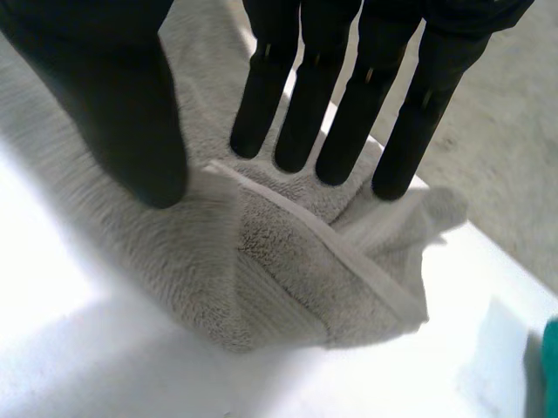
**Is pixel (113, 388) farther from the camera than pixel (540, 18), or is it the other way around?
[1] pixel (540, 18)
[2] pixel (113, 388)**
1

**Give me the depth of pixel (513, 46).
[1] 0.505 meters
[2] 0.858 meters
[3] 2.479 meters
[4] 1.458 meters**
1

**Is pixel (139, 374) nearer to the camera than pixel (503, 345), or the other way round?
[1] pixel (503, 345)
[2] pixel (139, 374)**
2

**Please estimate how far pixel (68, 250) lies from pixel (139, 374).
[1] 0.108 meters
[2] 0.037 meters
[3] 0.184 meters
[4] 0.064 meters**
4

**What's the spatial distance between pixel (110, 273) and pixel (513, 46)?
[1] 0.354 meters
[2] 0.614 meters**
2

